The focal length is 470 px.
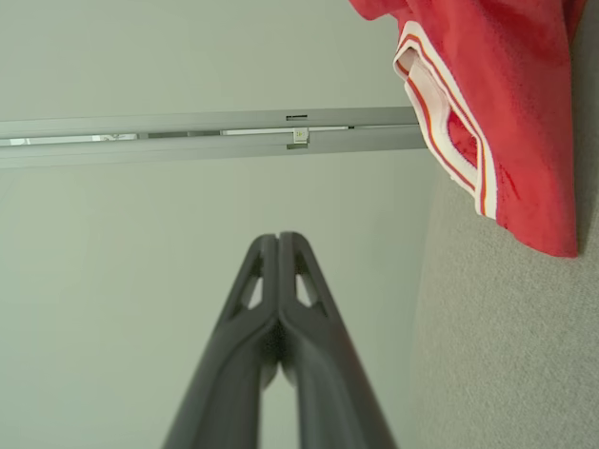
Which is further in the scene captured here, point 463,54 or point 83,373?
point 83,373

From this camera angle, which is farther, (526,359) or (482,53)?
(526,359)

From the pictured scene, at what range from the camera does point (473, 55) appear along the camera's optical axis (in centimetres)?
20.3

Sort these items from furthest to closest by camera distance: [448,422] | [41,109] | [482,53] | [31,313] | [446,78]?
[31,313]
[41,109]
[448,422]
[446,78]
[482,53]

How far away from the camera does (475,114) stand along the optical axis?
9.02 inches

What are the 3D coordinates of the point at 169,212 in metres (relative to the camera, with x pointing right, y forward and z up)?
(-0.222, 0.784, 0.021)

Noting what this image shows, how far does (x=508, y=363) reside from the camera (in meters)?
0.306

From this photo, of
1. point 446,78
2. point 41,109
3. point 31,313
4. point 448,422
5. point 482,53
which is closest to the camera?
point 482,53

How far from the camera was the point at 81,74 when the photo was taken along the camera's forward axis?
0.681m

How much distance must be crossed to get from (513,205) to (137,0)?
61.2 centimetres

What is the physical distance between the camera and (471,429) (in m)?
0.376

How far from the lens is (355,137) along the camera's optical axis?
0.743m

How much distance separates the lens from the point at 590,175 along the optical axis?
21.6 centimetres

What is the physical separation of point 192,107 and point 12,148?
0.304 metres

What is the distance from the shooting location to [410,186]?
78.1cm

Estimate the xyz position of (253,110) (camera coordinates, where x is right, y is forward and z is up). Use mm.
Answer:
(-71, 720, 178)

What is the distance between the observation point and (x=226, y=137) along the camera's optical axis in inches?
28.77

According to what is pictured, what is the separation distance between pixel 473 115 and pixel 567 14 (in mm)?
57

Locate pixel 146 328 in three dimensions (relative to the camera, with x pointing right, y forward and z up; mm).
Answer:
(-292, 878, -199)

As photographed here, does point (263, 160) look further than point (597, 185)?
Yes

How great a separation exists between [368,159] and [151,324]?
50.3cm

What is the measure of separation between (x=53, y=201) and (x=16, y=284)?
0.637 ft

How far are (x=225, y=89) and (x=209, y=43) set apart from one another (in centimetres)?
7.2
